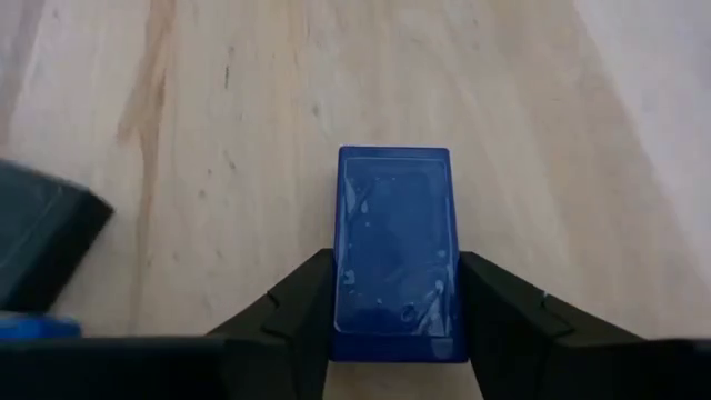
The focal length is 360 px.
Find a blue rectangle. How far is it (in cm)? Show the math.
Location: (396, 307)
Endpoints: (399, 360), (401, 147)
Span in pixels = sqrt((401 - 399)^2 + (360 - 147)^2) = 213 px
Real span: about 5.7 cm
Depth = focal length * real span / span in pixels = 360 * 5.7 / 213 = 9.6 cm
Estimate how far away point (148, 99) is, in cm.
12.7
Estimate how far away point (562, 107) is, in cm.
14.9
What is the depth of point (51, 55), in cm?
13.0
